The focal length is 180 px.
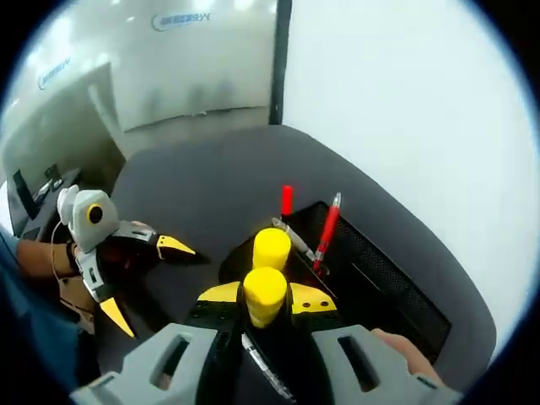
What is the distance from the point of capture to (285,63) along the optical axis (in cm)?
61.2

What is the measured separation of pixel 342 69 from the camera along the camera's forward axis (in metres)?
0.401

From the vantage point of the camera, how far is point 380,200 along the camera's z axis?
0.376 meters

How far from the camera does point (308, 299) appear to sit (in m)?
0.084

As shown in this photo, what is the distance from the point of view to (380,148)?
39.8 centimetres

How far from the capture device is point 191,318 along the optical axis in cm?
6.0

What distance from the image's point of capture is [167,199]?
33.1cm

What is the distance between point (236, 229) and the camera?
0.286 m

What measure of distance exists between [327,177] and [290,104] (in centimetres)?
45.1

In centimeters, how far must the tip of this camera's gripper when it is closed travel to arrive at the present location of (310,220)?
8.5

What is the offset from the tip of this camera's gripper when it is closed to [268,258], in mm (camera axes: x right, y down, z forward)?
(-11, -12, 4)

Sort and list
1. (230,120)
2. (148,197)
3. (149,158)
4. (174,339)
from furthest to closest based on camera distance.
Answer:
(230,120) → (149,158) → (148,197) → (174,339)

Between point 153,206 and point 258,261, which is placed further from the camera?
point 153,206

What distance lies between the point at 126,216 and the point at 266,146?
0.443 meters

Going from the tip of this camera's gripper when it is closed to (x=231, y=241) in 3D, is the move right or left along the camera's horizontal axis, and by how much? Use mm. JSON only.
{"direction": "left", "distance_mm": 68}

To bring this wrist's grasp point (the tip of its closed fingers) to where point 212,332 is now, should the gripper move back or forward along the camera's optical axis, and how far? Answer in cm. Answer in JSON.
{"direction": "back", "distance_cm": 7.4}

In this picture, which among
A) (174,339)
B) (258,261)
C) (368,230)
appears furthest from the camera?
(368,230)

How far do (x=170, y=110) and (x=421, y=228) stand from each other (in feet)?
3.059

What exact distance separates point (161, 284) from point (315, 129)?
0.653m

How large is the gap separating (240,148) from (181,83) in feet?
1.337

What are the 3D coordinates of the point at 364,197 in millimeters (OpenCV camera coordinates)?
(226, -10, 377)

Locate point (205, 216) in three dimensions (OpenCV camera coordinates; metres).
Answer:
(-0.113, 0.026, 0.305)

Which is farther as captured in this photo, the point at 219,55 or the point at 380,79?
the point at 219,55

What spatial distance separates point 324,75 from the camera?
0.472 metres

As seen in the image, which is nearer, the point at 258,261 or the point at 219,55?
the point at 258,261

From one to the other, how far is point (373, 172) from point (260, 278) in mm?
469

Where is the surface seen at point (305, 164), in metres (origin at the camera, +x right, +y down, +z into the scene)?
(0.102, -0.104, 0.477)
